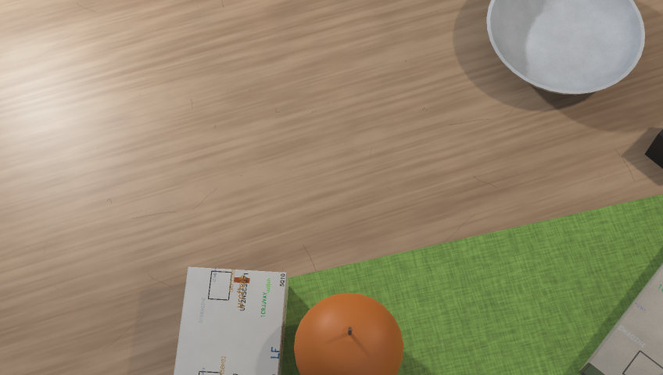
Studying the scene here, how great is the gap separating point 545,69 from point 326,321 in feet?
1.008

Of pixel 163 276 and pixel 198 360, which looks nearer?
pixel 198 360

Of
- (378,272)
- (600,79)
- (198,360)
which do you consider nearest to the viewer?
(198,360)

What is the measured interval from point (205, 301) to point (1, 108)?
0.254 metres

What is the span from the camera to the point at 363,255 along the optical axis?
2.327 feet

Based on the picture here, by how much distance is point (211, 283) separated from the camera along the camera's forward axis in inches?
26.22

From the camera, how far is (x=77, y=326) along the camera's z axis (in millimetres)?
684

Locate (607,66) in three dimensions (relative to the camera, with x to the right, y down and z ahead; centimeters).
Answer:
(22.9, -10.1, 77.4)

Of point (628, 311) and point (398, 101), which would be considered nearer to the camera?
point (628, 311)

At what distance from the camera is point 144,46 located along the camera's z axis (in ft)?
2.593

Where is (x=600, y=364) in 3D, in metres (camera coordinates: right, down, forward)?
(0.185, 0.122, 0.642)

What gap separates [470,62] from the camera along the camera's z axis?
2.576 feet

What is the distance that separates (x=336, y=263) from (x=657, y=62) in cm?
32.8

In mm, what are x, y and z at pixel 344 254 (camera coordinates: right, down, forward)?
(10, 51, 710)

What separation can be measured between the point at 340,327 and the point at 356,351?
1.9 cm

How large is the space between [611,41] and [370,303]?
1.083 feet

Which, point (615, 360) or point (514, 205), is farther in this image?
point (514, 205)

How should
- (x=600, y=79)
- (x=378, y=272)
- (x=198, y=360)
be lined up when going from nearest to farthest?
(x=198, y=360) < (x=378, y=272) < (x=600, y=79)

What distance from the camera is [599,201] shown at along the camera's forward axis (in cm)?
73.0

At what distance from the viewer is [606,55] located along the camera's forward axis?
781 millimetres

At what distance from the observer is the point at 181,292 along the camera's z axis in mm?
696

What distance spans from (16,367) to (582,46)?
0.520 metres

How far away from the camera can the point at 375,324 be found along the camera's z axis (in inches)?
24.24
